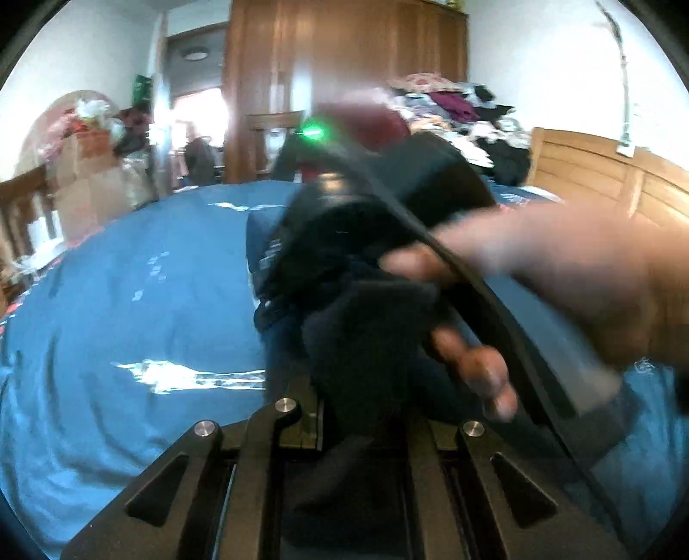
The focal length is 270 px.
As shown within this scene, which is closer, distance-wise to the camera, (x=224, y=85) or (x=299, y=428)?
(x=299, y=428)

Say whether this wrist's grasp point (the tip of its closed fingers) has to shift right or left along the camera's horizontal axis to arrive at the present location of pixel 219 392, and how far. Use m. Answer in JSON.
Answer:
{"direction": "left", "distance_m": 0.104}

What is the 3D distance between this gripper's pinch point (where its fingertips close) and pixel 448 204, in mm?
87

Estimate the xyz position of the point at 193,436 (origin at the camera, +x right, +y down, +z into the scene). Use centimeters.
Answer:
(-4.5, 4.5, 6.1)

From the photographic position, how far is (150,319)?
25.9cm

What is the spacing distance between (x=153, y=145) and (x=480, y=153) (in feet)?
7.728

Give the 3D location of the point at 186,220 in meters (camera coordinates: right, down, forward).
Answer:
(-0.375, -0.157, 0.540)

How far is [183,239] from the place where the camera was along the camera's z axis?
0.447 meters

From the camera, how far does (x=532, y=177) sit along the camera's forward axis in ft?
3.759

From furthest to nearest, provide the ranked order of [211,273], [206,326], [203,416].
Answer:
[211,273]
[206,326]
[203,416]

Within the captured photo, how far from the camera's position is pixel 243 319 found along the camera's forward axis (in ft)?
0.926

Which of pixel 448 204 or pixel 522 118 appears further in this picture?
pixel 522 118

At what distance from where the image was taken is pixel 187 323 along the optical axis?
266 millimetres

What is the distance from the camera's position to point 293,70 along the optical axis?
1462 mm

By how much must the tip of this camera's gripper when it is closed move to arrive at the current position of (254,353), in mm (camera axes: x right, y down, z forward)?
(-85, 29, 109)

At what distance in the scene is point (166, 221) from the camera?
0.526m

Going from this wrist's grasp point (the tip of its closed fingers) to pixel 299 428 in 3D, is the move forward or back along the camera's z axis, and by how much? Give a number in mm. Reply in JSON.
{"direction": "back", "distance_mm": 55}

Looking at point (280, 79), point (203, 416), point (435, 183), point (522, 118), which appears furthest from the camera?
point (280, 79)

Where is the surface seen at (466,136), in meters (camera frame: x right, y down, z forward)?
(0.755, -0.920, 1.314)

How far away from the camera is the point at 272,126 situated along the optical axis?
5.304 ft

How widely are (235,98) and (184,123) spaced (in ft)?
3.208

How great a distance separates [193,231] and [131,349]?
1.106 feet

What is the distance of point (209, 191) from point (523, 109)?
73.11 inches

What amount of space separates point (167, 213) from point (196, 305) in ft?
1.542

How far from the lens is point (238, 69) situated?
1357 mm

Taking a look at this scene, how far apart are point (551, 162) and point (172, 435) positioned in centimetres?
171.4

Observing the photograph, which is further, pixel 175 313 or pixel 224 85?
pixel 224 85
